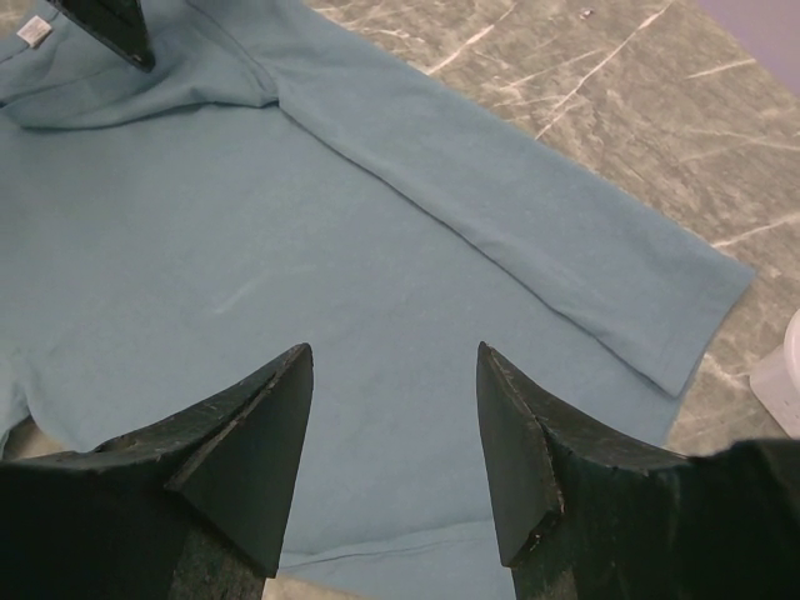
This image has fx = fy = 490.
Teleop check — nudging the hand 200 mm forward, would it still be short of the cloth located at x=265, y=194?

yes

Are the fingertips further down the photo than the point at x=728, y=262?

Yes.

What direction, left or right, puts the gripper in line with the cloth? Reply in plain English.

Confirmed: left.

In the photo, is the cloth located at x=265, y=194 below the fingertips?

No.

